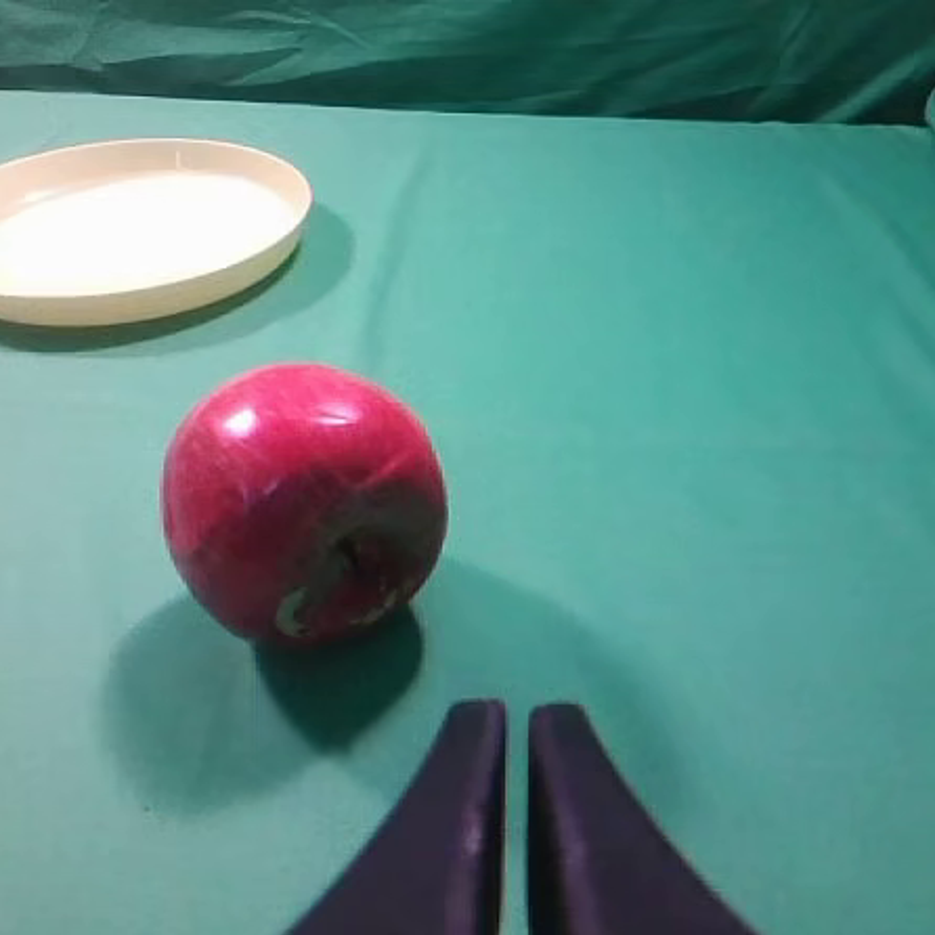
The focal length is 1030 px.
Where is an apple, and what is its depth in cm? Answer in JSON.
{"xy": [305, 529], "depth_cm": 26.5}
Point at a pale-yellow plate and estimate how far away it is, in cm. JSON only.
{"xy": [112, 225], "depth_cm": 52.9}
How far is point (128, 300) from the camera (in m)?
0.45
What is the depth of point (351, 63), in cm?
70.7
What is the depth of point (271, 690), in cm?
29.9
